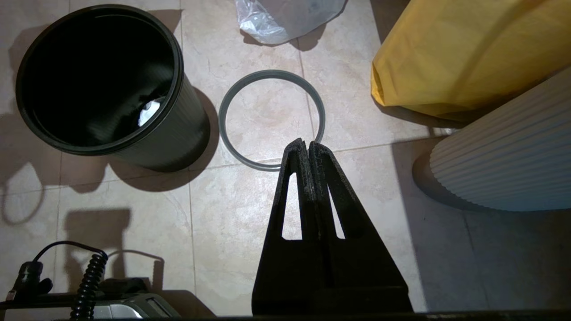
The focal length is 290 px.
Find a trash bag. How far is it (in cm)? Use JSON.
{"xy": [276, 20], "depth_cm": 70.4}
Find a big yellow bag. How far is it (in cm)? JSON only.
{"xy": [470, 50], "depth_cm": 43.8}
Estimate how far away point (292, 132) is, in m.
0.689
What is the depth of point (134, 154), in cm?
47.0
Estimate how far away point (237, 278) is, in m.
0.611
